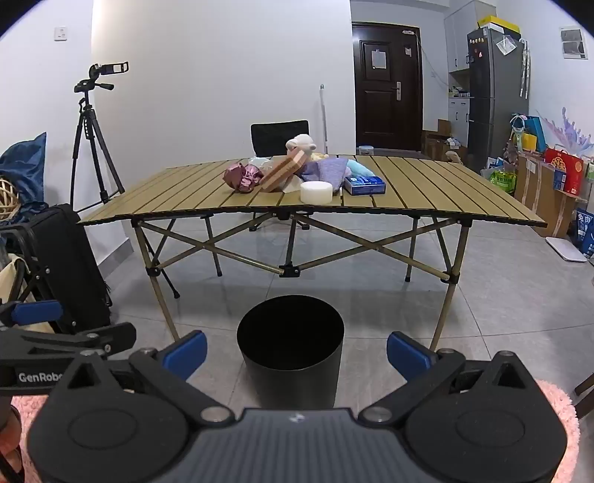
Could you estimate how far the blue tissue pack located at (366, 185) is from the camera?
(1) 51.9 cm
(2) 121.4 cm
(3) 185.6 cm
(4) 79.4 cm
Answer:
1
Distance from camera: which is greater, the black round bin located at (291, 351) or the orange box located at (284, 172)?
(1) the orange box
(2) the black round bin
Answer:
2
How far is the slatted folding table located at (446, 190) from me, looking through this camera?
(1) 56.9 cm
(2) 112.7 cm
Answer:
1
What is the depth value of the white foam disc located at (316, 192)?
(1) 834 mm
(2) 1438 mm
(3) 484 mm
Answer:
3
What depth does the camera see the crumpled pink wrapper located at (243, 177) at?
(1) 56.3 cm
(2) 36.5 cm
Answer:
1
